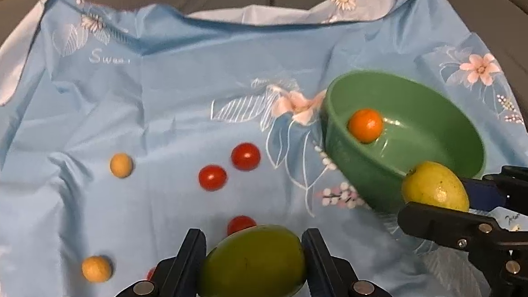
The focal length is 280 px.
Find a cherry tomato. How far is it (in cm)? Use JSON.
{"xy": [246, 155], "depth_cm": 29.8}
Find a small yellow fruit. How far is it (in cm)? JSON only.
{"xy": [431, 183], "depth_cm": 12.1}
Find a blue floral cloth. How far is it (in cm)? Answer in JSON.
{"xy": [86, 82], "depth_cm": 41.3}
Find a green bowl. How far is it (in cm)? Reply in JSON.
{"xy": [424, 126], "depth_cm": 35.0}
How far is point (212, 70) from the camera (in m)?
0.458
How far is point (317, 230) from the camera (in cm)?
11.4
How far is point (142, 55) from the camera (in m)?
0.500
